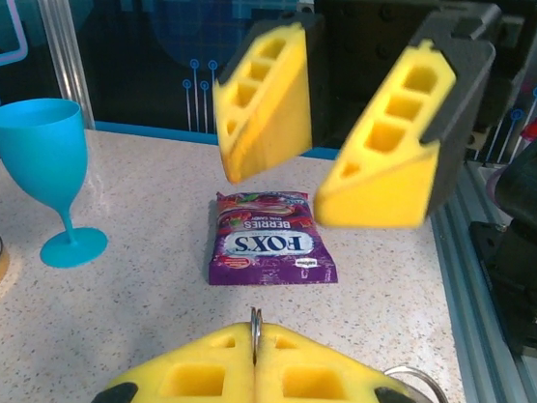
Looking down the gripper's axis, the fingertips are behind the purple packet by 11.4 inches.
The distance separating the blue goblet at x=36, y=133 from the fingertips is 12.4 inches.
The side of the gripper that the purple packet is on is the right.
